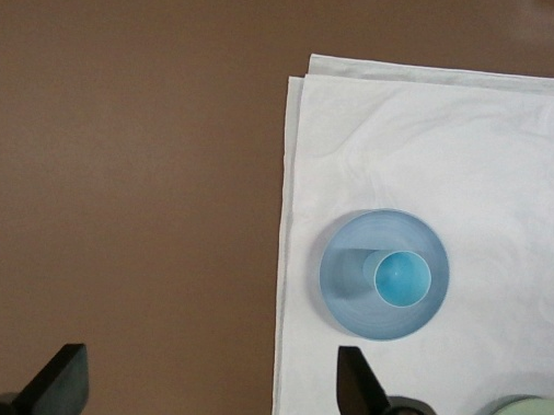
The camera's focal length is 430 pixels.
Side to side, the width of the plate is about 19.6 cm.
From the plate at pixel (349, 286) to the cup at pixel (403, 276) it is 8.0 cm.
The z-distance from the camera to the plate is 64.1 cm.
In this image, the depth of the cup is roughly 60.1 cm.
